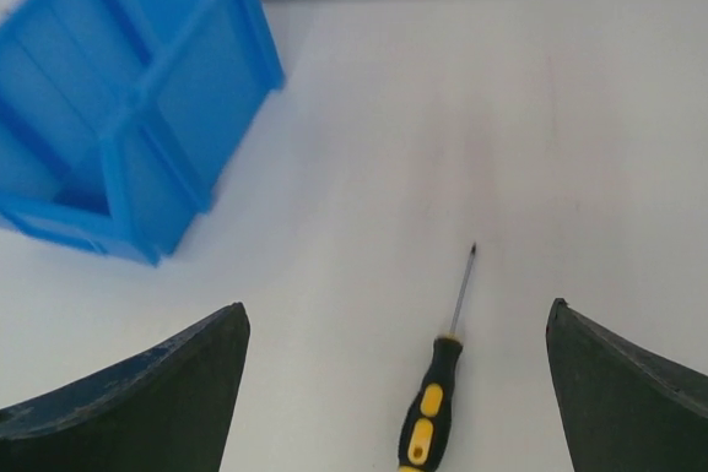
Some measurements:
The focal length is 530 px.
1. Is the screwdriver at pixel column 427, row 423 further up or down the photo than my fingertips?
Down.
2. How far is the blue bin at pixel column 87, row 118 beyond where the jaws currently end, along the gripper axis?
0.286 meters.
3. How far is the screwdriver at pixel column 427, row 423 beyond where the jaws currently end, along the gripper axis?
0.028 meters.
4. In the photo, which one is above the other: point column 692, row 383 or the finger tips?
The finger tips.
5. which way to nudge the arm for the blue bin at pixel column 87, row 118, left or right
Left.
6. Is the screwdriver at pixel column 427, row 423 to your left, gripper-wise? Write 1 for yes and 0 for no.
0
